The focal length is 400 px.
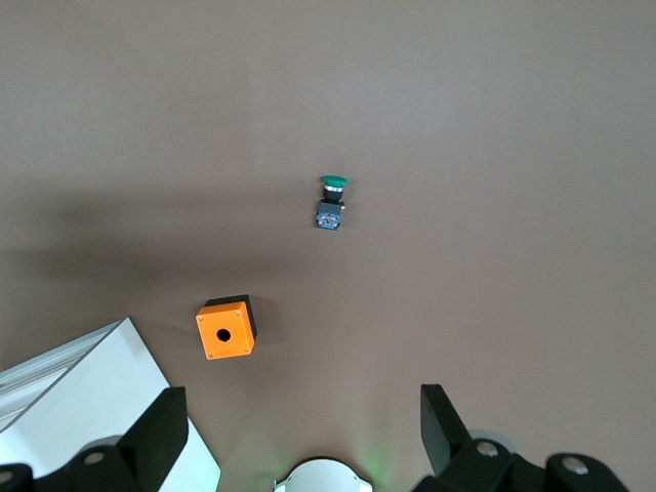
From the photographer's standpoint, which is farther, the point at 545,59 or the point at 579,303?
the point at 579,303

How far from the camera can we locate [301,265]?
65.6 cm

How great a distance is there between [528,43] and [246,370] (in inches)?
27.09

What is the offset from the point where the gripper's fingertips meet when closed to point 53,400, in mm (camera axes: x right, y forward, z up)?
(-317, 302, -121)

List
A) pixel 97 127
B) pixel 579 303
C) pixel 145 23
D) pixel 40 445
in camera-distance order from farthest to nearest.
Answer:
pixel 579 303 > pixel 97 127 > pixel 145 23 > pixel 40 445

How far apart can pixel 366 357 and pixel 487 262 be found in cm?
26.3

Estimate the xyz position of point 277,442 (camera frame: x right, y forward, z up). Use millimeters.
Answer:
(-101, 749, -370)

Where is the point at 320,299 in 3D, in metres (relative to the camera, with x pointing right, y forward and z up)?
(-0.017, 0.672, -0.088)

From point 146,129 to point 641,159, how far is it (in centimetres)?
76.3

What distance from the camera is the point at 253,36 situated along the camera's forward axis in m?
0.56

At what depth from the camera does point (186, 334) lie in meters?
0.69

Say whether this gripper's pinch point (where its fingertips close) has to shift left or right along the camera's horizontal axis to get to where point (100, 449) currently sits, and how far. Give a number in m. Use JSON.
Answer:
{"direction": "left", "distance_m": 0.051}

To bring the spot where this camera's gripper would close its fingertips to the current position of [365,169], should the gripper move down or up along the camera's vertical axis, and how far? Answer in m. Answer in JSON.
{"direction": "up", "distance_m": 0.180}

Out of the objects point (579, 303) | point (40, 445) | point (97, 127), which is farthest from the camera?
point (579, 303)

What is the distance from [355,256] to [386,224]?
73 mm

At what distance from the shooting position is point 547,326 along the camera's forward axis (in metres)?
0.69

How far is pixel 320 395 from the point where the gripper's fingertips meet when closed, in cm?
59.6

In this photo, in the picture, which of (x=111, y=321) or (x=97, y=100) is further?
(x=111, y=321)

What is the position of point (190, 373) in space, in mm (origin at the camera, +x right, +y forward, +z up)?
(-252, 709, -226)

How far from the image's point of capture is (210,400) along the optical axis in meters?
0.72

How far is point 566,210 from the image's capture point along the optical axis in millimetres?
631

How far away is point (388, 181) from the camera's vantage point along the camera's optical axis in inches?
24.38

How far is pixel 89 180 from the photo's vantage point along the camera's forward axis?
0.62 m

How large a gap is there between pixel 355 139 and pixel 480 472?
0.55 m

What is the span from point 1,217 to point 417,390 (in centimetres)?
76.0

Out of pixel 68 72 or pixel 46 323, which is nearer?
pixel 68 72

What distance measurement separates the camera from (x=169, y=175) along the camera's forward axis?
2.025 ft
